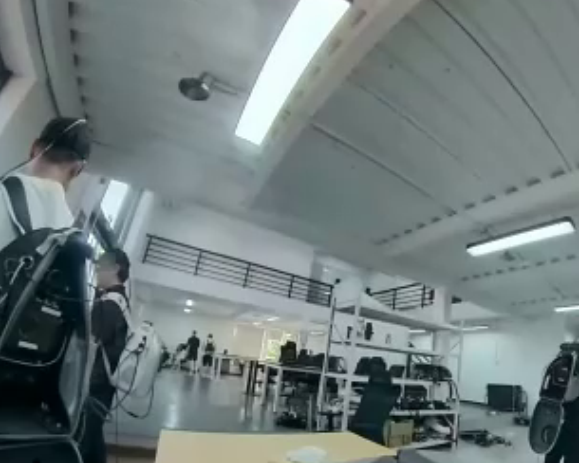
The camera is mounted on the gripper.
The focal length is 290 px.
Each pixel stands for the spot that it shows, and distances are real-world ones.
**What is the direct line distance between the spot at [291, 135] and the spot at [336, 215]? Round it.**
142 centimeters.

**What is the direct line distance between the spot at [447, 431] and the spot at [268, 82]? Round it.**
424 centimeters.

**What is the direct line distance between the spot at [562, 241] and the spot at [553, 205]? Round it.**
104 centimeters.

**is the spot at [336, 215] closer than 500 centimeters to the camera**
Yes.

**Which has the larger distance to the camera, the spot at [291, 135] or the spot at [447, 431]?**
The spot at [447, 431].

